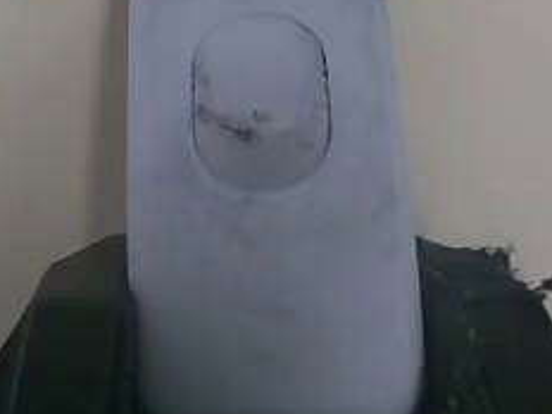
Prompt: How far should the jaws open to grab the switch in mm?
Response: The span of the switch from edge to edge is 12 millimeters.

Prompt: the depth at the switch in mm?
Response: The camera sees the switch at a depth of 78 millimeters.

